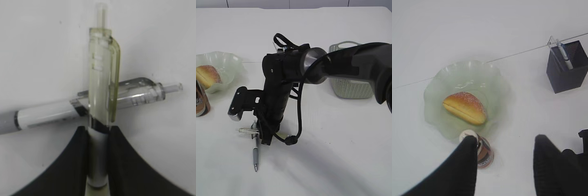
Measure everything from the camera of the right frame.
Question: Determine whether the bread at column 464, row 108 is within 30 centimetres of the end-effector fingertips. Write 1 for yes and 0 for no.
Answer: 0

Question: does the coffee bottle at column 484, row 155 fall within 20 centimetres of gripper tips
Write 1 for yes and 0 for no.
Answer: 0

